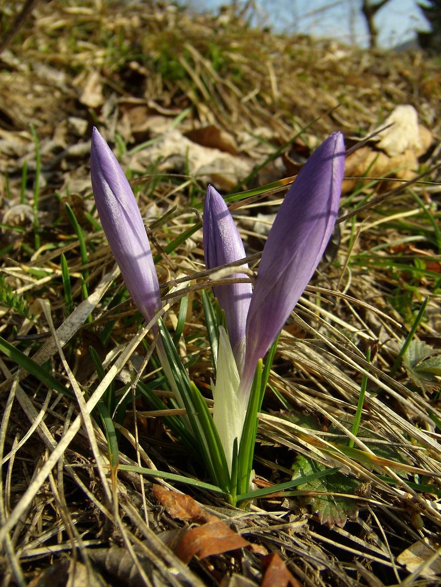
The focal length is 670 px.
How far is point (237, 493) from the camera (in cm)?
18.4
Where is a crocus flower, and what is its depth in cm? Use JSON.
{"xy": [273, 271], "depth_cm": 16.3}
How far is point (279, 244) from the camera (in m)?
0.160
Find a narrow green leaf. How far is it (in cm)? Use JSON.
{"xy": [196, 414], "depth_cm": 18.7}
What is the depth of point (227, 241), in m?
0.186
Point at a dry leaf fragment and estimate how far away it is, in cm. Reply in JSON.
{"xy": [202, 533], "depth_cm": 16.6}
